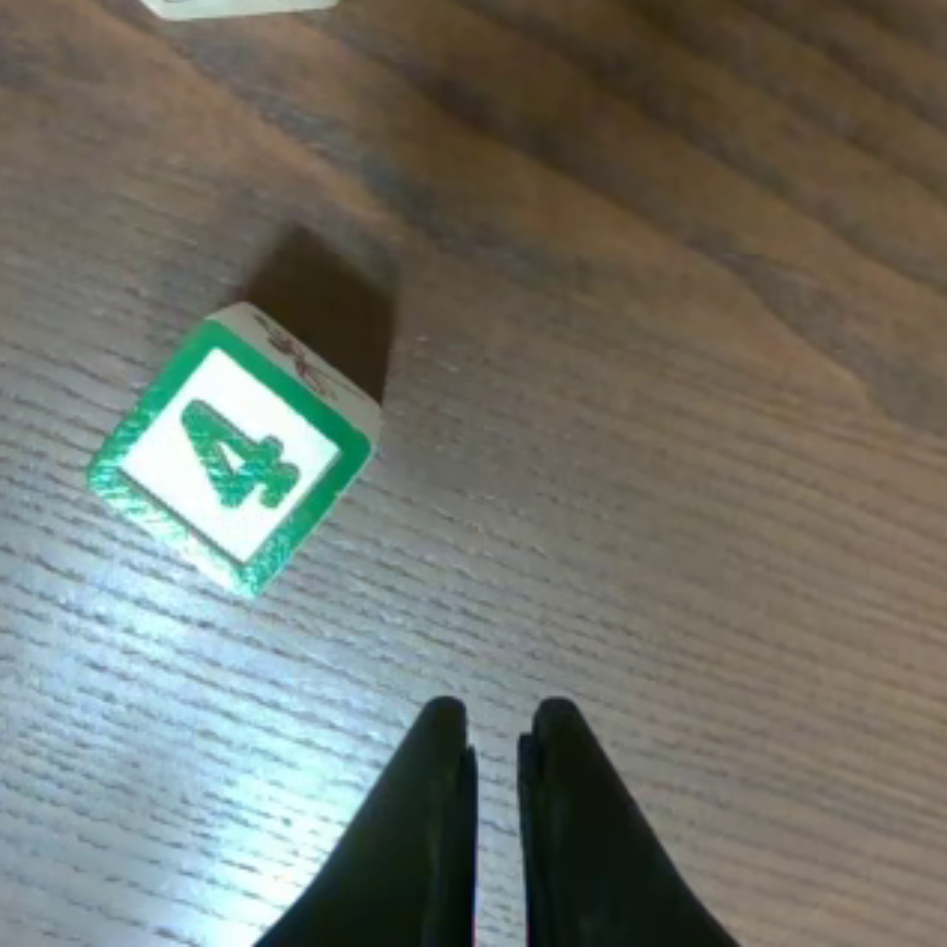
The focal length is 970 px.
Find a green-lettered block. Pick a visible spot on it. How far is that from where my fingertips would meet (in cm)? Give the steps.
Where the fingertips would meet: at (481, 753), depth ≈ 9.5 cm
Green-lettered block: at (234, 455), depth ≈ 13.4 cm
Ahead = object depth − fingertip depth = 13.4 − 9.5 = 3.9 cm
Right of the fingertips ≈ -3.5 cm
Down from the fingertips ≈ -2.7 cm
Total distance = √(ahead² + right² + down²) = √(3.9² + (-3.5)² + (-2.7)²) = 5.9 cm
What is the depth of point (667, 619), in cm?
17.6
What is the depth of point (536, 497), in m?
0.170
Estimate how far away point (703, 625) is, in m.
0.177
